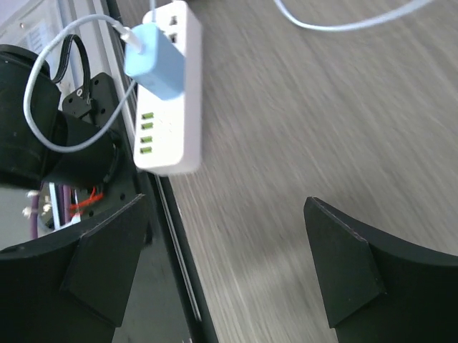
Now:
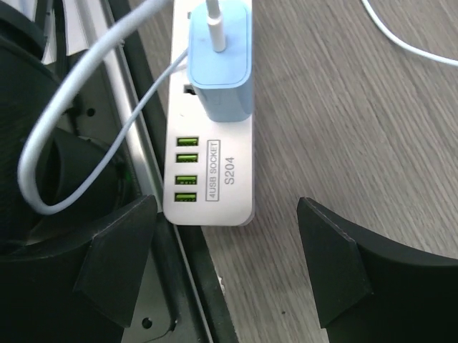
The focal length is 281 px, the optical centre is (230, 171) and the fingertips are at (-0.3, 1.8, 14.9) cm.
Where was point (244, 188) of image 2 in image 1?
[178, 139]
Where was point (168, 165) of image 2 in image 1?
[137, 132]
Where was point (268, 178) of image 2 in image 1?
[211, 139]
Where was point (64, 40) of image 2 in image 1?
[88, 69]
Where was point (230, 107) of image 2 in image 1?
[161, 87]
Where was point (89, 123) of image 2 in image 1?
[102, 118]
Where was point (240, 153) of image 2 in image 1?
[176, 118]
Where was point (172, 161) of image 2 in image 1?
[139, 129]
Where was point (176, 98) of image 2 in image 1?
[143, 91]
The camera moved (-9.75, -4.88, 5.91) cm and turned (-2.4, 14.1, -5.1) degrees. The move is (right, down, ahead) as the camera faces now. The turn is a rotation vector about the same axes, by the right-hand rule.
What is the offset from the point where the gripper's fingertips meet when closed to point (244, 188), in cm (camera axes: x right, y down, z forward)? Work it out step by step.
Same point in image 1: (178, 139)
Lens distortion: small
Without the rotation = (178, 139) rotated by (2.4, -14.1, 5.1) degrees = (105, 116)
Disparity in x = 105 - 244 = -139 px
Pixels from centre = 105 - 230 = -125 px
Depth = (focal length × move right - pixels from centre × move ahead) / disparity = (281 × (-9.75) - (-125) × 5.91) / (-139) = (-2739.75 - (-738.75)) / (-139) = -2001 / (-139) = 14.4 cm
Right of the camera = (x - centre x) × depth / focal length = (244 - 230) × 14.4 / 281 = 0.7 cm
Down from the camera = (y - centre y) × depth / focal length = (188 - 171) × 14.4 / 281 = 0.9 cm
From the fingertips = (right, down, depth) - fingertips = (0.7, 0.9, 14.4) - (-0.3, 1.8, 14.9) = (1.0, -0.9, -0.5) cm
Between the fingers? maybe
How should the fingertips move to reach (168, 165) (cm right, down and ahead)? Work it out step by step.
Same point in image 1: (137, 132)
Lens distortion: small
Without the rotation = (137, 132) rotated by (2.4, -14.1, 5.1) degrees = (56, 102)
Disparity in x = 56 - 168 = -112 px
Pixels from centre = 56 - 230 = -174 px
Depth = (focal length × move right - pixels from centre × move ahead) / disparity = (281 × (-9.75) - (-174) × 5.91) / (-112) = (-2739.75 - (-1028.34)) / (-112) = -1711.41 / (-112) = 15.3 cm
Right of the camera = (x - centre x) × depth / focal length = (168 - 230) × 15.3 / 281 = -3.4 cm
Down from the camera = (y - centre y) × depth / focal length = (165 - 171) × 15.3 / 281 = -0.3 cm
From the fingertips = (right, down, depth) - fingertips = (-3.4, -0.3, 15.3) - (-0.3, 1.8, 14.9) = (-3.1, -2.1, 0.4) cm
Between the fingers? no
